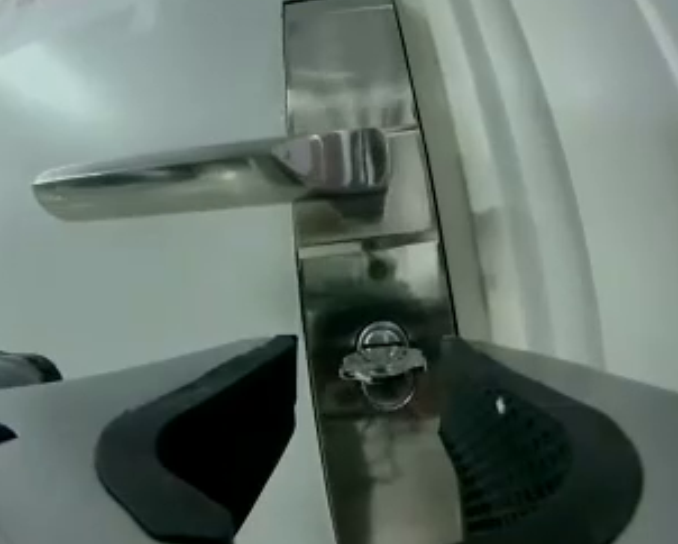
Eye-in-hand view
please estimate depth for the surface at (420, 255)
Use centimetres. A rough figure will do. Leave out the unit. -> 14
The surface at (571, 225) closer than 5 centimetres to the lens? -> no
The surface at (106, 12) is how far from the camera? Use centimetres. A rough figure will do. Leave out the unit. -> 17
